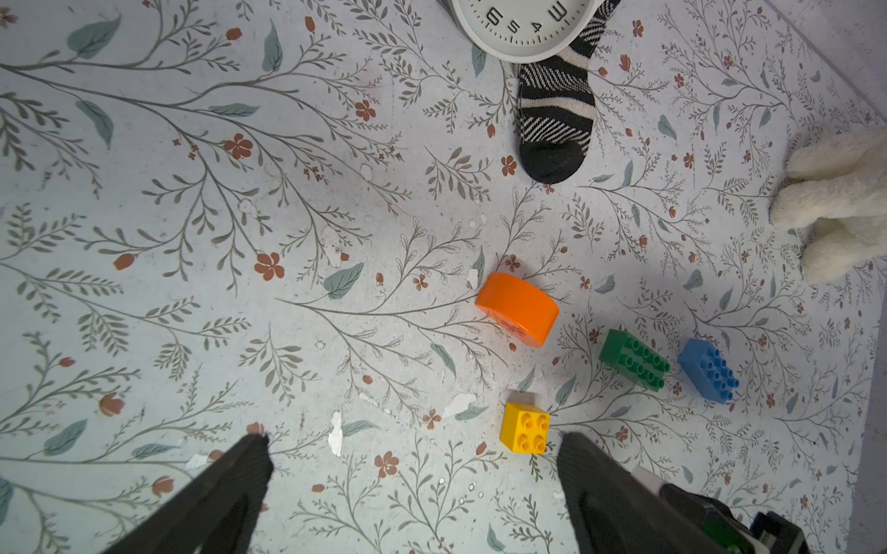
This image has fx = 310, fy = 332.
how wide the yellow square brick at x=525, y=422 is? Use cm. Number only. 3.7
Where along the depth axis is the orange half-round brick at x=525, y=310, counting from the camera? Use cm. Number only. 23.2
